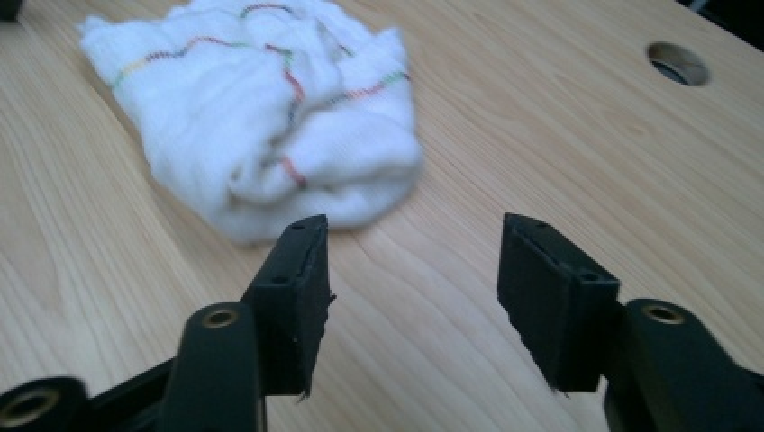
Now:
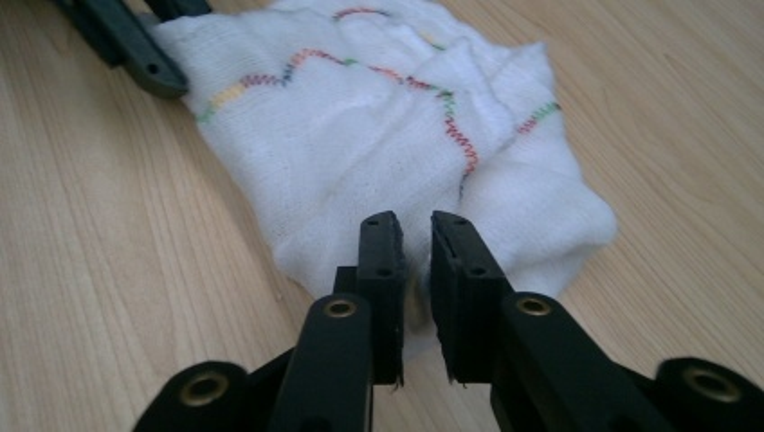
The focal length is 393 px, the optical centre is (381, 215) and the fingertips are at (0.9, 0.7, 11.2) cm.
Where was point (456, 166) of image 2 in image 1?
[286, 97]
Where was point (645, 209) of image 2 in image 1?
[457, 131]
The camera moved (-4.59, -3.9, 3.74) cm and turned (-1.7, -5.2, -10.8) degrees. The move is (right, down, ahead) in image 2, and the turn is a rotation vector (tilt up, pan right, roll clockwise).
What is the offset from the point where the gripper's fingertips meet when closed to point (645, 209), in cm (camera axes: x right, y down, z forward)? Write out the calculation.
Match in image 1: (457, 131)
Lens distortion: small
Corrected for the turn = (457, 131) rotated by (1.7, 5.2, 10.8) degrees = (511, 136)
Parallax in x = 511 - 645 = -134 px
Pixels from centre = 511 - 381 = 130 px
Depth = (focal length * move right - pixels from centre * move ahead) / parallax = (393 * (-4.59) - 130 * 3.74) / (-134) = (-1803.87 - 486.2) / (-134) = -2290.07 / (-134) = 17.1 cm
Right of the camera = (x - centre x) * depth / focal length = (645 - 381) * 17.1 / 393 = 11.5 cm
Down from the camera = (y - centre y) * depth / focal length = (209 - 215) * 17.1 / 393 = -0.3 cm
From the fingertips = (right, down, depth) - fingertips = (11.5, -0.3, 17.1) - (0.9, 0.7, 11.2) = (10.6, -1.0, 5.9) cm
Is that point where the fingertips would close? no
